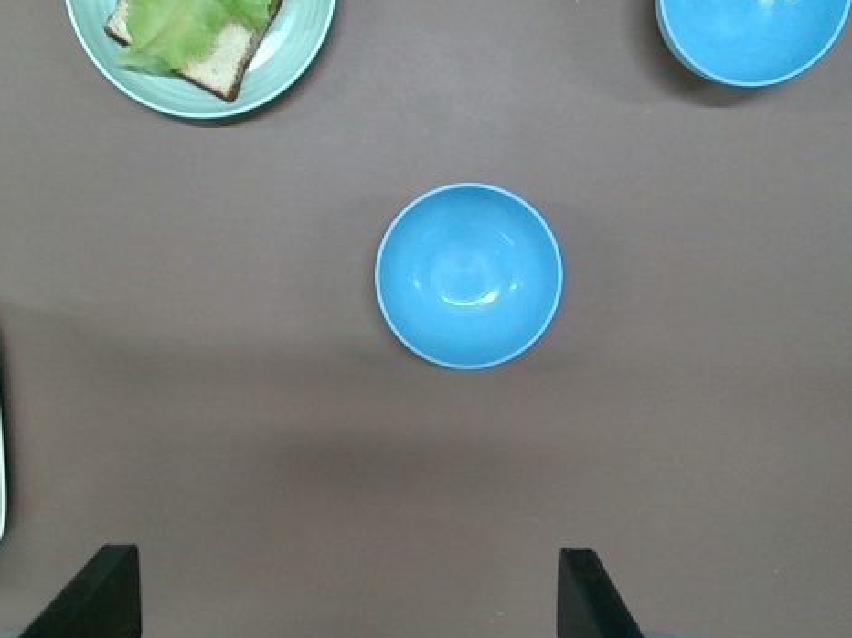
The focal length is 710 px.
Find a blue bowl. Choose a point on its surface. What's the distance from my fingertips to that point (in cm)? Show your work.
Where the fingertips would meet: pixel (352, 564), depth ≈ 16.4 cm
Blue bowl: pixel (470, 260), depth ≈ 53.8 cm
Forward = object depth − fingertip depth = 53.8 − 16.4 = 37.4 cm
Right of the fingertips ≈ 6.6 cm
Down from the fingertips ≈ -9.0 cm
Distance = √(forward² + right² + down²) = √(37.4² + 6.6² + (-9.0)²) = 39.0 cm
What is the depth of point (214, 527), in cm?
58.3
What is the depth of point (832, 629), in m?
0.59
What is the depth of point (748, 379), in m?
0.56
